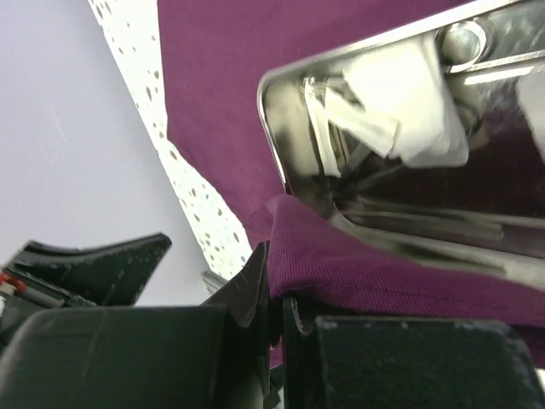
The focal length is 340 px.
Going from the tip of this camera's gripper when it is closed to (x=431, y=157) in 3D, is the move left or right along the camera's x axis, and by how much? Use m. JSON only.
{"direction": "right", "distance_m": 0.096}

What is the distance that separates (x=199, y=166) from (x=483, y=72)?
1.295 ft

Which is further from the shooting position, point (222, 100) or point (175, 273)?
point (175, 273)

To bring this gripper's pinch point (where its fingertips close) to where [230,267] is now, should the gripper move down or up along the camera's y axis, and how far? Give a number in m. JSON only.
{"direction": "down", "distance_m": 0.088}

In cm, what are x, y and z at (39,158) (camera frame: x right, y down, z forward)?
(-38.8, -8.2, 53.5)

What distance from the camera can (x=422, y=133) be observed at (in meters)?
0.196

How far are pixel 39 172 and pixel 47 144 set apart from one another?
4.7 centimetres

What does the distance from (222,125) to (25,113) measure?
1.154 ft

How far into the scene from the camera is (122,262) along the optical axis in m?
0.301

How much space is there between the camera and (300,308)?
7.7 cm

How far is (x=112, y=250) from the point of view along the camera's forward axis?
29.7cm

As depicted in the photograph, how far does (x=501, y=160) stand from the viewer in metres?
0.189

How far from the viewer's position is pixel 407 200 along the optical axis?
25.1 centimetres

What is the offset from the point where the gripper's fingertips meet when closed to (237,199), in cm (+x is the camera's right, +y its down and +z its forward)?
(-5.7, -3.2, 31.2)

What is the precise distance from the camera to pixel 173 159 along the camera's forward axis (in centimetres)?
57.1

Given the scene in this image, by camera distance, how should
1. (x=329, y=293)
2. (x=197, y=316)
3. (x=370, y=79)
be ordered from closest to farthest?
(x=197, y=316), (x=329, y=293), (x=370, y=79)

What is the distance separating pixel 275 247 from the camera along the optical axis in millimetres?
125

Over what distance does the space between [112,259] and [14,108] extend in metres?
0.385

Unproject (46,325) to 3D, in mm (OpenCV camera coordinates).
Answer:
(-23, 11, 33)

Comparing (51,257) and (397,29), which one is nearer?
(397,29)

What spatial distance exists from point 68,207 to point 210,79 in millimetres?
383

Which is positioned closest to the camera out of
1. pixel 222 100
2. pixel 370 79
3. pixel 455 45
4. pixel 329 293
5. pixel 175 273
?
pixel 329 293

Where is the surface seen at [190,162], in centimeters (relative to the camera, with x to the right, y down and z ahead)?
(-13.7, -7.3, 51.5)

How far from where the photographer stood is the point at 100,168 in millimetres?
595

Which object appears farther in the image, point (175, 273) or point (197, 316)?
point (175, 273)

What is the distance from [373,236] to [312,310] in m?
0.232

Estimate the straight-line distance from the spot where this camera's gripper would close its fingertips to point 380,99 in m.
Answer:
0.123
